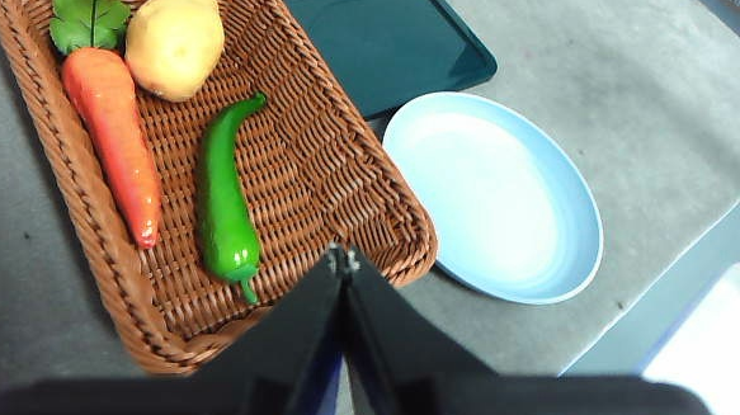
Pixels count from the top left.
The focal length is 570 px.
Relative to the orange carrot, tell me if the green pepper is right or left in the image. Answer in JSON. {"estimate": "right"}
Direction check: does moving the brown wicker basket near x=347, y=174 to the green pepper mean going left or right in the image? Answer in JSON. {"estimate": "left"}
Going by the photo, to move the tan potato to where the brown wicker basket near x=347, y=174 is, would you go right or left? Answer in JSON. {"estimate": "right"}
